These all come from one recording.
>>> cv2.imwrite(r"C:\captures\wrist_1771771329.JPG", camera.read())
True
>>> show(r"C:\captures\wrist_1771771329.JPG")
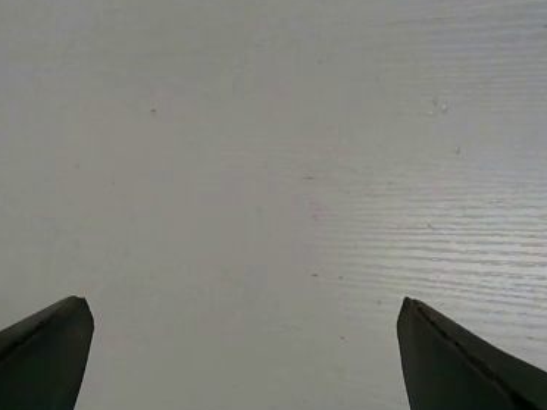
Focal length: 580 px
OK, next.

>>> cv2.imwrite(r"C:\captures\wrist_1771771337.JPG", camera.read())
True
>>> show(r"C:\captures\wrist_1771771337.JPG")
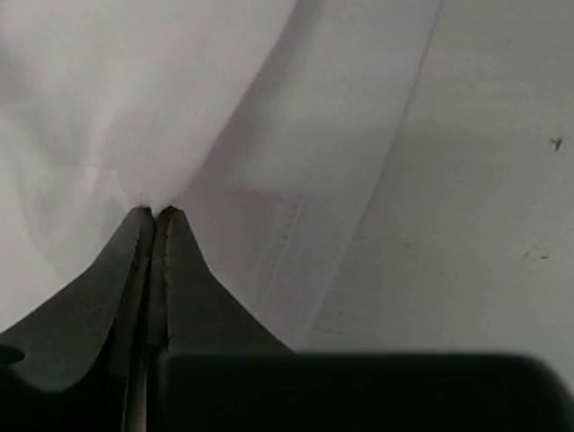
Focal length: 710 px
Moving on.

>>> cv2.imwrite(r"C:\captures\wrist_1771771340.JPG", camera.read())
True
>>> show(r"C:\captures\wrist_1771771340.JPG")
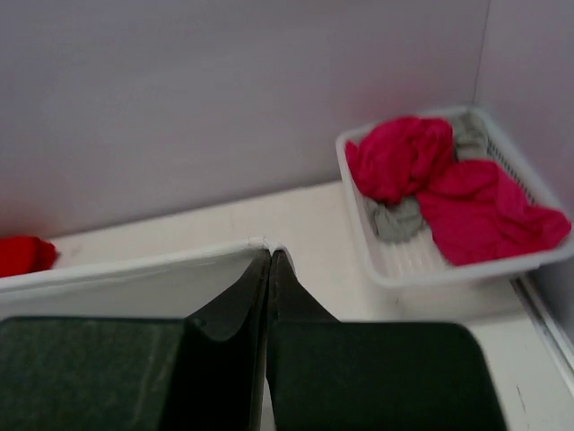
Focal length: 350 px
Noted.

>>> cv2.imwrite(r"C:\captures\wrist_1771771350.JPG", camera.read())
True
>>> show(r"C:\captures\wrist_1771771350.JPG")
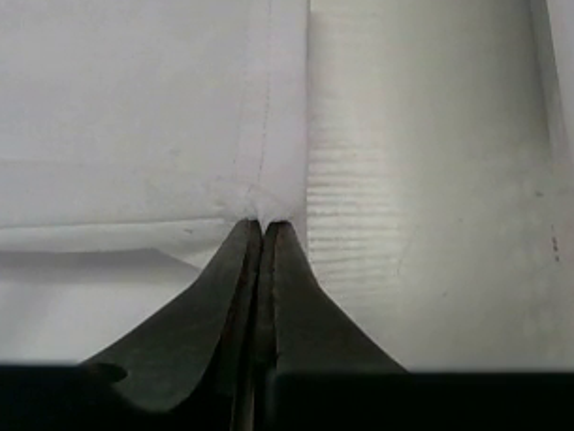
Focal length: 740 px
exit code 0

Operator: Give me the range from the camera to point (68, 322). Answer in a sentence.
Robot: Point (68, 322) appears at a camera distance of 8.8 inches.
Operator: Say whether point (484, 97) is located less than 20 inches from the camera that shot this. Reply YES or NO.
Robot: YES
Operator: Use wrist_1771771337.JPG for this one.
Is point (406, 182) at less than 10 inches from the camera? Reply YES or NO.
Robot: YES
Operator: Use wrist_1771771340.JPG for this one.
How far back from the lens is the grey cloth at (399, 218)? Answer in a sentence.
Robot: Measured from the camera, the grey cloth at (399, 218) is 24.2 inches away.
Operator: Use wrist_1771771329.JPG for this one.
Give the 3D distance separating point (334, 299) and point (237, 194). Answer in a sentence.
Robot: The segment joining point (334, 299) and point (237, 194) has a length of 3.4 inches.
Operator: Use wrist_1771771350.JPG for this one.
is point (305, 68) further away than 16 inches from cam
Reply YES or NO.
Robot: NO
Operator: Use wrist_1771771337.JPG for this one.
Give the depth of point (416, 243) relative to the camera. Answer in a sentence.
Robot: Point (416, 243) lies at roughly 6.8 inches from the camera.
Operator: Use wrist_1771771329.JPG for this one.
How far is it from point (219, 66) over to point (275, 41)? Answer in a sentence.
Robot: Going straight from point (219, 66) to point (275, 41) covers 1.5 inches.
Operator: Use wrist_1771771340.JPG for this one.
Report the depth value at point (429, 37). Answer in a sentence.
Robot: From where the picture was taken, point (429, 37) is about 21.8 inches away.
